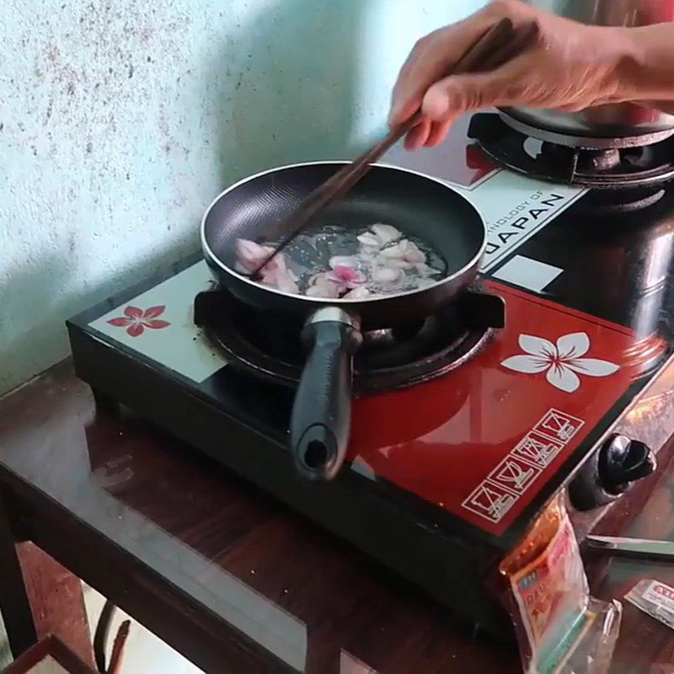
Q: In this picture, how far from the camera is the wooden chopstick near (354,173)? No need to be exact.
A: It's about 978 mm away.
Q: Out of the black pan handle near (324,394) and the burner grate near (377,349), which one is the farther away?
A: The burner grate lies farther out.
Q: How distant is the wooden chopstick near (354,173) from pixel (253,145)? No need to be exact.
A: They're about 242 mm apart.
Q: Which is nearer to us in this shot, pixel (34,564) or the pan rim near (339,301)?
A: The pan rim near (339,301) is closer.
Q: From where this photo was taken, how far away is pixel (253,145)? No need to be exact.
A: 1198 mm.
